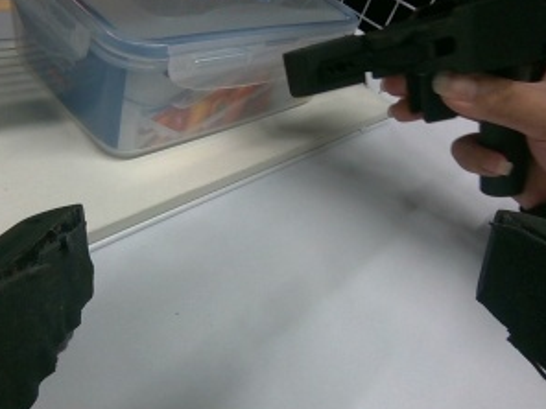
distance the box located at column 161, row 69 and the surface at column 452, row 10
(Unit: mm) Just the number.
138
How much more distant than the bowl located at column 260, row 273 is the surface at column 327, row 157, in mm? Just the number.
Can't see any bowl.
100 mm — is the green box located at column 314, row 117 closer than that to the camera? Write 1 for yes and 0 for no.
Not in this picture.
